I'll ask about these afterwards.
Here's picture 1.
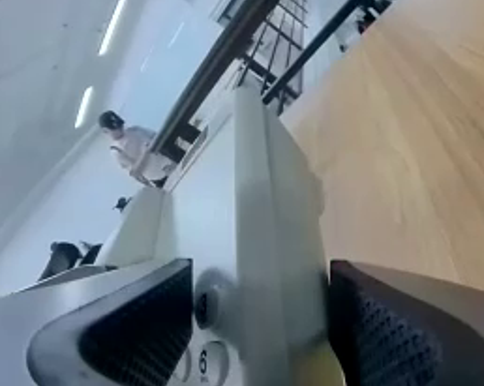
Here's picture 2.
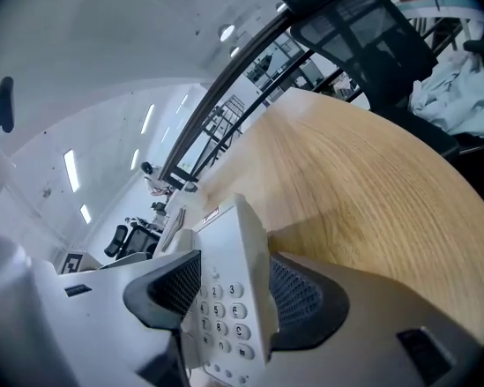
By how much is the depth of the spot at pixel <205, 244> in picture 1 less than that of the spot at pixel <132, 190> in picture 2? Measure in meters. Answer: 4.13 m.
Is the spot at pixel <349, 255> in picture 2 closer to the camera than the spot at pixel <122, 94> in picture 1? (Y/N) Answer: Y.
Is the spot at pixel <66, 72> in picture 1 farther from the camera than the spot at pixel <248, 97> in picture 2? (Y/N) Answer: N.
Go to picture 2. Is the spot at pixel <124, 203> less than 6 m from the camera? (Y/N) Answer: Y.
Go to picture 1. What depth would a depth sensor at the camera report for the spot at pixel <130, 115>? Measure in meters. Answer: 5.27 m.
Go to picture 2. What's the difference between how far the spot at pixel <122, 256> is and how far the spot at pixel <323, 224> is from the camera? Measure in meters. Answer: 0.84 m.
